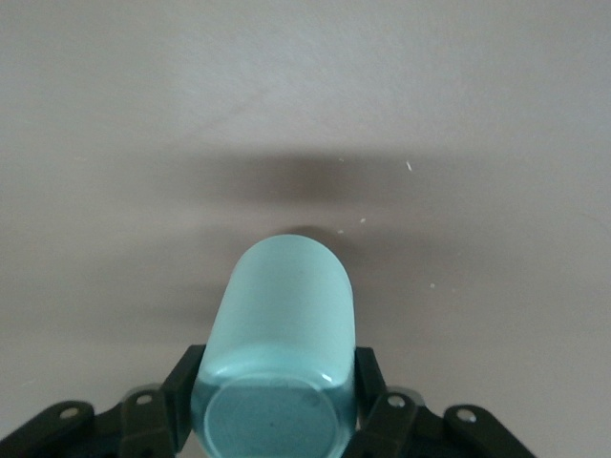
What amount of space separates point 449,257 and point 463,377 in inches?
3.58

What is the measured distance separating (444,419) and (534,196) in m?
0.168

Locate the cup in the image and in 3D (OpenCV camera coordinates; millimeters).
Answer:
[283,315], at (-9, 31, 136)

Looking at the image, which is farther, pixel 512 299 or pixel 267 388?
pixel 512 299

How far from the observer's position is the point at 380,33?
0.647 ft

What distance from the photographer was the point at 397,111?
0.208 metres

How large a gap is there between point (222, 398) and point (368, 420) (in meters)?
0.047

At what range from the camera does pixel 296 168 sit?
0.218 meters

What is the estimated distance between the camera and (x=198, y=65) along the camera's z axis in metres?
0.203

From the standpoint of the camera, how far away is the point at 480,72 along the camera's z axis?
0.661 ft

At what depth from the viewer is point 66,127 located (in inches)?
8.41

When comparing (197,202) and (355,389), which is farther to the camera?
(197,202)

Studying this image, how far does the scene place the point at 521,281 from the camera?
0.235 m

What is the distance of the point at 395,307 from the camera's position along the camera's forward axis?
0.241m

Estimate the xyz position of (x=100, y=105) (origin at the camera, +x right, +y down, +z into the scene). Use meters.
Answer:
(-0.119, -0.072, 0.210)

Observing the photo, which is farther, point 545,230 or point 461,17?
point 545,230

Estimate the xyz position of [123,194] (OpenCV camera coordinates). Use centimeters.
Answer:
(-11.2, -2.2, 22.4)

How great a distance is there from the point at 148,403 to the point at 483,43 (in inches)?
8.94
